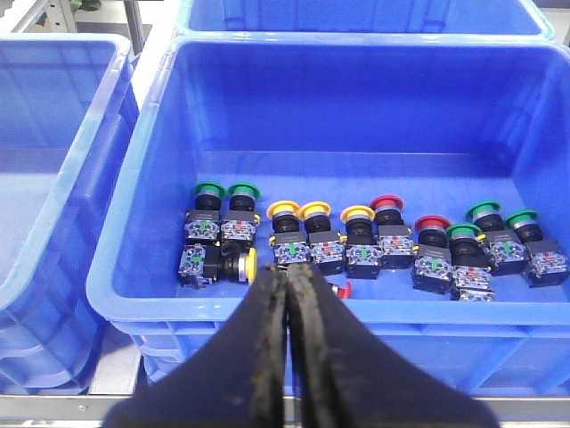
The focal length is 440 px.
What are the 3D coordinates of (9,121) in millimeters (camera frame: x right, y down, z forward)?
(-338, -89, 539)

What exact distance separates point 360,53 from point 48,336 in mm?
390

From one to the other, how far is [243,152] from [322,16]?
0.33m

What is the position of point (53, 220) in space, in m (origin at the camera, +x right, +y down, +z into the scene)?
(-0.161, 0.018, 0.306)

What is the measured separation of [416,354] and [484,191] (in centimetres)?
29.2

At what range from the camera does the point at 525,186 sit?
0.53 metres

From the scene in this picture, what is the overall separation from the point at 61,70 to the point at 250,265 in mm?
302

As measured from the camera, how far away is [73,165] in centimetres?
34.0

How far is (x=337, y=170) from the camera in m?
0.56

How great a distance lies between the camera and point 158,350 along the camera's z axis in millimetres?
316

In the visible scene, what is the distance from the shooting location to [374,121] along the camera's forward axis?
0.54 meters

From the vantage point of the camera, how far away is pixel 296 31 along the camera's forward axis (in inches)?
30.35

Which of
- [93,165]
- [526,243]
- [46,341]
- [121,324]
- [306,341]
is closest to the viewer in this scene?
[306,341]

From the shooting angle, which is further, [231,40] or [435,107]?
[435,107]

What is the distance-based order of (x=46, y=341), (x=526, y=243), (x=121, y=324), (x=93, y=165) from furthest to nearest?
(x=526, y=243) → (x=93, y=165) → (x=46, y=341) → (x=121, y=324)

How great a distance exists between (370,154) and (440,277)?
0.21m

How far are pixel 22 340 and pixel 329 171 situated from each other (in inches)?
14.72

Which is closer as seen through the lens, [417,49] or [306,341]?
[306,341]

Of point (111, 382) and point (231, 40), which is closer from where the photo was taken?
point (111, 382)

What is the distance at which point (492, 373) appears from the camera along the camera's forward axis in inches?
12.99

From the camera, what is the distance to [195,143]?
53.7 centimetres

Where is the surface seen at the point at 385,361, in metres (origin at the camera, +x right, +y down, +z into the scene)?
(0.016, 0.027, 0.070)

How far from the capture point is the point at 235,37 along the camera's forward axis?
47.0 centimetres
